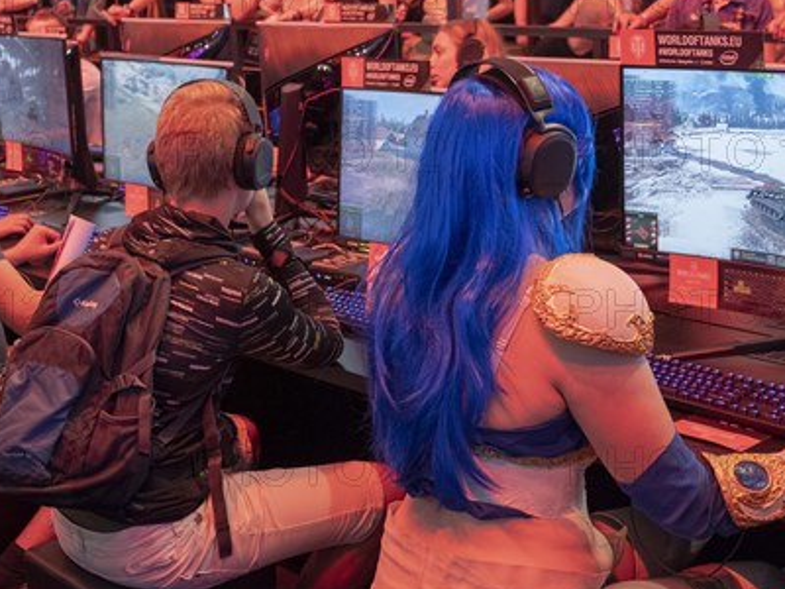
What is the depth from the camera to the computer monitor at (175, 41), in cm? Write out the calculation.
Opposite edges: (118, 35), (229, 41)
Physical size across the view ~ 33.5 cm
Apparent size = sqrt((229 - 118)**2 + (41 - 35)**2) = 111 px
Focal length ~ 1270 px
Depth = focal length * physical size / apparent size = 1270 * 33.5 / 111 = 383.3 cm
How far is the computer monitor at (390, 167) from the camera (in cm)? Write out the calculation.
Opposite edges: (393, 90), (384, 244)
Physical size across the view ~ 32.7 cm
Apparent size = sqrt((393 - 384)**2 + (244 - 90)**2) = 154 px
Depth = focal length * physical size / apparent size = 1270 * 32.7 / 154 = 269.7 cm
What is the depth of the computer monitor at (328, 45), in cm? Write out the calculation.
Opposite edges: (261, 86), (395, 26)
Physical size across the view ~ 38.2 cm
Apparent size = sqrt((395 - 261)**2 + (86 - 26)**2) = 147 px
Depth = focal length * physical size / apparent size = 1270 * 38.2 / 147 = 330.0 cm
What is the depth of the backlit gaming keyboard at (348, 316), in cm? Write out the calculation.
Opposite edges: (346, 290), (346, 334)
Physical size across the view ~ 8.6 cm
Apparent size = 334 - 290 = 44 px
Depth = focal length * physical size / apparent size = 1270 * 8.6 / 44 = 248.2 cm
